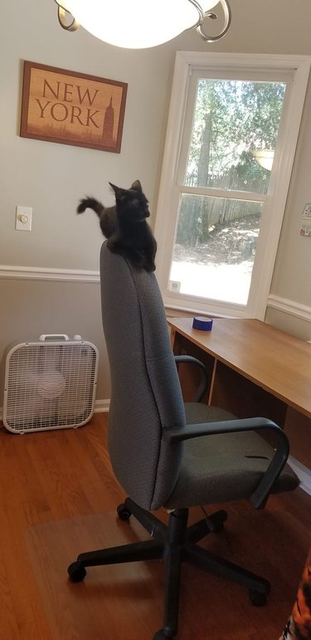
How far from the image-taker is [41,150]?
2.31 m

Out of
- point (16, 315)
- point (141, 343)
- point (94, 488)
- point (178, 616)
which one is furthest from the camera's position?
point (16, 315)

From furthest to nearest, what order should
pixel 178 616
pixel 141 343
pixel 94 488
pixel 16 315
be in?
pixel 16 315, pixel 94 488, pixel 178 616, pixel 141 343

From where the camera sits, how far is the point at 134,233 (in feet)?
3.72

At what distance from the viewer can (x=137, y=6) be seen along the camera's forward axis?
3.54 ft

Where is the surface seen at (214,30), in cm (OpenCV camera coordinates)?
(30, -148, 240)

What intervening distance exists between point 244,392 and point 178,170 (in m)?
1.28

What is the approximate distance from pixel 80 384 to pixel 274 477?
1416mm

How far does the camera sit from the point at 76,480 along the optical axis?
2.10 meters

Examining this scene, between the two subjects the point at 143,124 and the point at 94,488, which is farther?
the point at 143,124

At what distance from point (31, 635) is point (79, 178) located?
1946mm

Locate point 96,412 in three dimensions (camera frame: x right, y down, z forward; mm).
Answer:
(-346, 541, 2768)

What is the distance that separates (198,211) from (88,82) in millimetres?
860

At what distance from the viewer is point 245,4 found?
236 cm

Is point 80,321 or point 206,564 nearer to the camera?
point 206,564

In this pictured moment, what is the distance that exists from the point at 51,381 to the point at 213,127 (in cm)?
161

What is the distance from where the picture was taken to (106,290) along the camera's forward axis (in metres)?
1.28

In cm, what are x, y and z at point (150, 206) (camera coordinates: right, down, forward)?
(-3, -64, 265)

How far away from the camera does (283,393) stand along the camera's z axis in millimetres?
1473

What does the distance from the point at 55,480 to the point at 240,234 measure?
157 cm

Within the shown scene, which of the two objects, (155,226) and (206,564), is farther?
(155,226)

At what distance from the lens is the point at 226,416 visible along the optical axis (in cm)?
173

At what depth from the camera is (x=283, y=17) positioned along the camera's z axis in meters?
2.29
